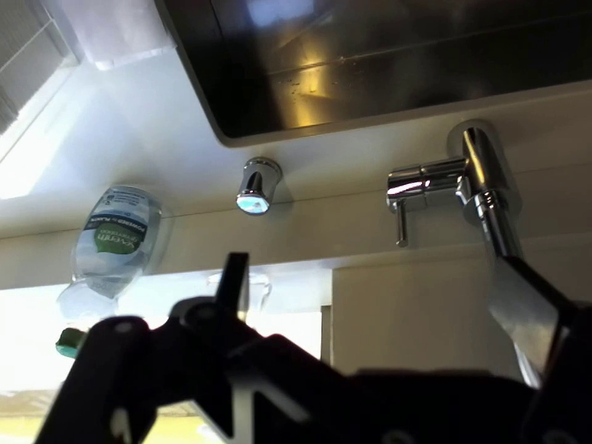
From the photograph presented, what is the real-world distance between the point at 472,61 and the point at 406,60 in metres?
0.082

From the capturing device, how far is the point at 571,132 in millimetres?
491

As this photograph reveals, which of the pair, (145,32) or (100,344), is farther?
(145,32)

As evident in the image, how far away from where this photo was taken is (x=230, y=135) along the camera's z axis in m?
0.545

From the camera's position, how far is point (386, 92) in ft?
1.833

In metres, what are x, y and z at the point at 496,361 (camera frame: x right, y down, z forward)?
(0.181, 0.126, 0.414)

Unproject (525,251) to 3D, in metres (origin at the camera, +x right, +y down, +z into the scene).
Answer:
(0.234, 0.030, 0.469)

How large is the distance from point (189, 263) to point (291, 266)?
0.133 metres

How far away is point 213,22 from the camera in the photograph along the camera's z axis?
1.939 feet

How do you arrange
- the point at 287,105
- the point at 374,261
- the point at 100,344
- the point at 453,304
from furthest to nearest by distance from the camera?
1. the point at 287,105
2. the point at 374,261
3. the point at 453,304
4. the point at 100,344

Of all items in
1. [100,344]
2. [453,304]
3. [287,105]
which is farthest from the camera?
[287,105]

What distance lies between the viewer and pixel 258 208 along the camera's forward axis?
530mm

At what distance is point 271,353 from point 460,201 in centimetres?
41.0

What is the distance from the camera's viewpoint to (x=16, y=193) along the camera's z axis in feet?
2.052

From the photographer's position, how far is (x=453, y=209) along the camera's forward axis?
510mm

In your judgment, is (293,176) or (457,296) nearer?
(457,296)

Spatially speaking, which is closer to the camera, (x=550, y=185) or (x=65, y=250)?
(x=550, y=185)

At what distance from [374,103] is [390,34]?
120 millimetres

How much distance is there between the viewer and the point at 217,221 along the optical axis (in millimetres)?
606

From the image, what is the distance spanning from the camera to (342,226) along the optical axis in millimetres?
546

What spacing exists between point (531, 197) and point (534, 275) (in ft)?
1.351

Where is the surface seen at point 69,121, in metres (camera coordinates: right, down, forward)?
(-0.266, -0.118, 0.527)

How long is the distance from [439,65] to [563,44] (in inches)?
5.38
